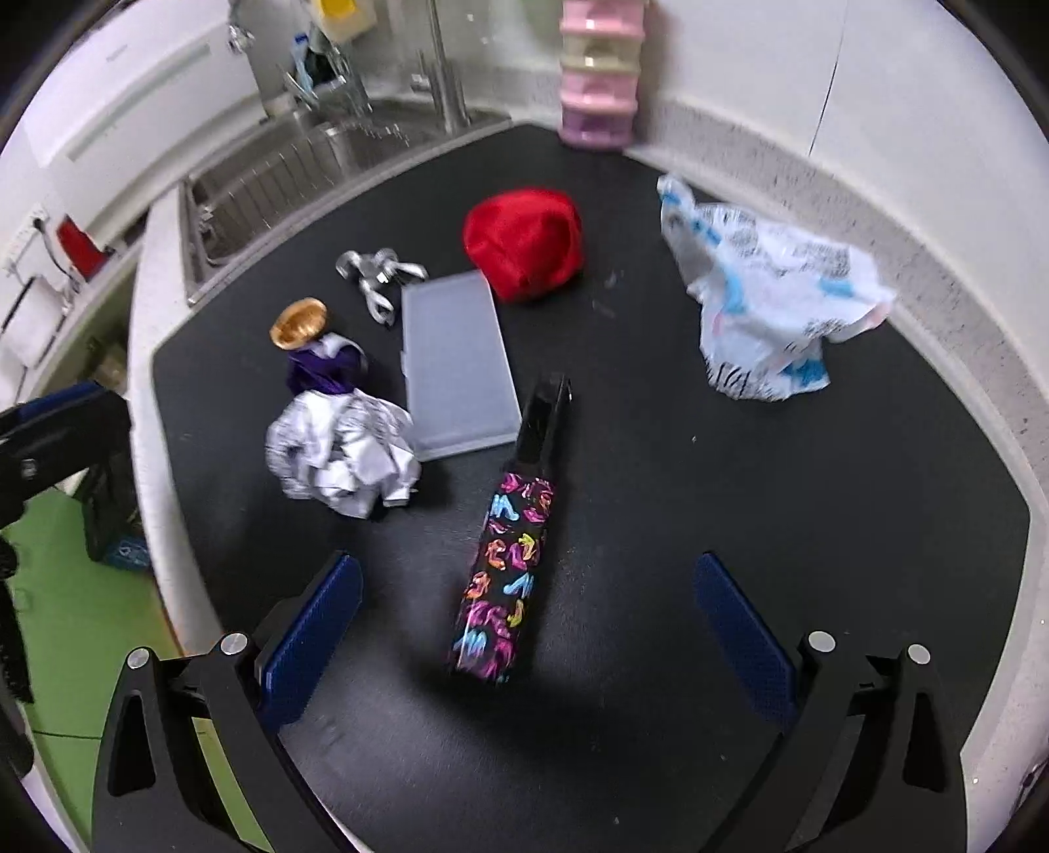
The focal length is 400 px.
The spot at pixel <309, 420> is 45 mm above the counter.
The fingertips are 29 mm off the counter.
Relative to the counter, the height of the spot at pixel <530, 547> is 21 mm.
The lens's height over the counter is 162 mm.
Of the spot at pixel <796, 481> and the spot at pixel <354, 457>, the spot at pixel <796, 481> is lower.
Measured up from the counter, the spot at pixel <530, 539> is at 22 mm.
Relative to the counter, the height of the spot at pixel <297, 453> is 40 mm.
